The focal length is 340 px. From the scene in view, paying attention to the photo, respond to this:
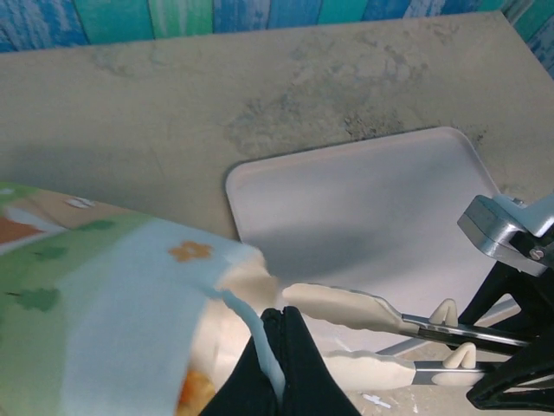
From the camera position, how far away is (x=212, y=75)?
1.637ft

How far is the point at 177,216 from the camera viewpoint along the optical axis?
0.403 metres

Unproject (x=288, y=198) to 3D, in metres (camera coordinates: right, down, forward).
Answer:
(0.013, -0.013, 0.436)

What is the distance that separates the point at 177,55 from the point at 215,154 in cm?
18.3

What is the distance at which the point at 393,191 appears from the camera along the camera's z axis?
469mm

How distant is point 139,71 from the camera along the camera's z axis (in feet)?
1.570

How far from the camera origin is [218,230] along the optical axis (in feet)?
1.325

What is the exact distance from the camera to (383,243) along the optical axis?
0.433m

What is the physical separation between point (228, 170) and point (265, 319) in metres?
0.369

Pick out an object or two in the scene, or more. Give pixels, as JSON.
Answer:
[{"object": "bag", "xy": [113, 295]}]

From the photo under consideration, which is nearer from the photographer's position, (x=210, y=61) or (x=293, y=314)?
(x=293, y=314)

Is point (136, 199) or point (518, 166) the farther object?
point (518, 166)

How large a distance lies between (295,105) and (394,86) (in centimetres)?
18.0

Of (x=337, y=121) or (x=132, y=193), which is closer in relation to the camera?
(x=132, y=193)

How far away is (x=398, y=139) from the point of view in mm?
505

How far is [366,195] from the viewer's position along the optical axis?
45.8 centimetres

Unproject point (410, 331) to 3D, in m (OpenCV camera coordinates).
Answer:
(0.097, 0.091, 0.248)

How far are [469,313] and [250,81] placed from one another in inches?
16.36
